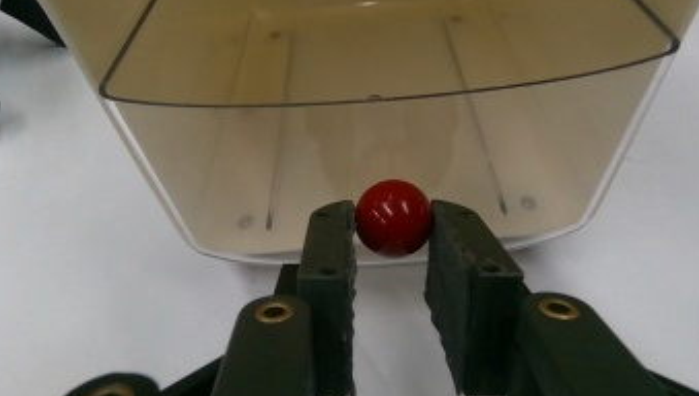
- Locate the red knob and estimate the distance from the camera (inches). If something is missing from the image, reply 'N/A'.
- (392, 215), 3.9in
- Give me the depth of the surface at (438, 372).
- It's roughly 5.2in from the lens.
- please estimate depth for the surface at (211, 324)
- 5.9in or so.
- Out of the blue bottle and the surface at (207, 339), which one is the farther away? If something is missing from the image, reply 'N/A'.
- N/A
